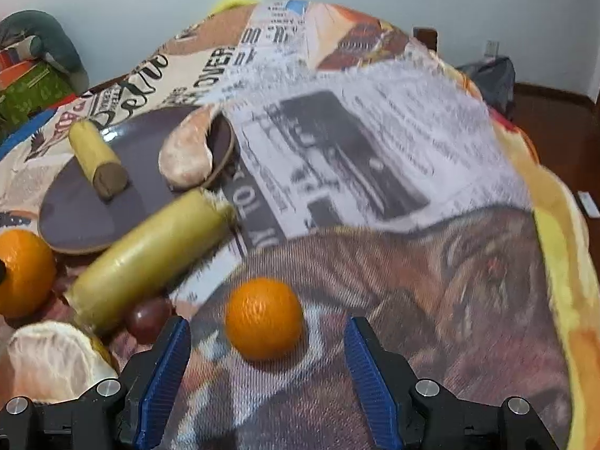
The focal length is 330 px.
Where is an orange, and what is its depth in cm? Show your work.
Position in the image: (264, 318)
Endpoints: (264, 277), (264, 360)
Size in the image = 360 − 277 = 83 px
Real size ≈ 3.5 cm
Distance from the camera = focal length × real size / size in the image = 330 × 3.5 / 83 = 13.9 cm
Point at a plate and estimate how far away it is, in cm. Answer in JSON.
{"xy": [78, 224], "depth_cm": 24.3}
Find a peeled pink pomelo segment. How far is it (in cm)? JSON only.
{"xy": [49, 361], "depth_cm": 14.4}
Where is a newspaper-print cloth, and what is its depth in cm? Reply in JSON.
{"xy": [379, 190], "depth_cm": 21.5}
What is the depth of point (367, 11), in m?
1.142
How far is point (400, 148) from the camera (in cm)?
24.8
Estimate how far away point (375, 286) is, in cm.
17.0
